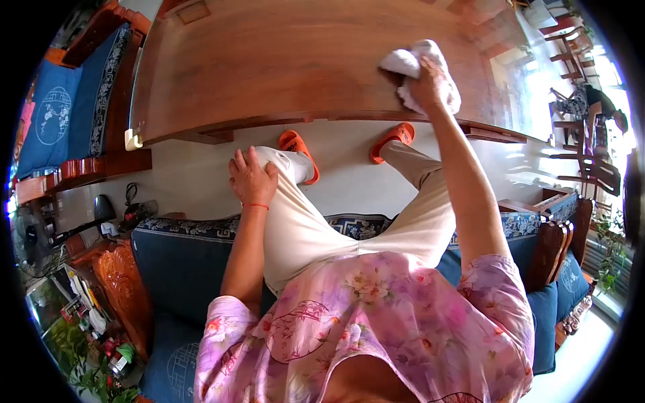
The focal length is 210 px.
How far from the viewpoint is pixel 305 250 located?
44.0 cm

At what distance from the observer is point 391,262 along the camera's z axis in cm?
30.9

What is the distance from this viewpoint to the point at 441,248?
0.477m

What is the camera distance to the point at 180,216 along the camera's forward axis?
91.3 centimetres

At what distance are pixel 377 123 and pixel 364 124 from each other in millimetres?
58

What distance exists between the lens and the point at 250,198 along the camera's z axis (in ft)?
1.304

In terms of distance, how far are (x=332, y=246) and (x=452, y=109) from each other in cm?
41.6

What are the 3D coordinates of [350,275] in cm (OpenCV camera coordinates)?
(3.9, 11.8, 30.5)

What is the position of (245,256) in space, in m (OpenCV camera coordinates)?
(-0.150, 0.108, 0.356)

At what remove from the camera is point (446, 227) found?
46.7 centimetres

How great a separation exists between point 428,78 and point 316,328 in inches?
17.91

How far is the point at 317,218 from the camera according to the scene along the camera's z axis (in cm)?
48.4

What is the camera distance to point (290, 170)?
0.523 meters

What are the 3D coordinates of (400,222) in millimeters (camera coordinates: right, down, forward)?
(191, 59, 501)

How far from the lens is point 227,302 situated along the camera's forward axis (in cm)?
24.8
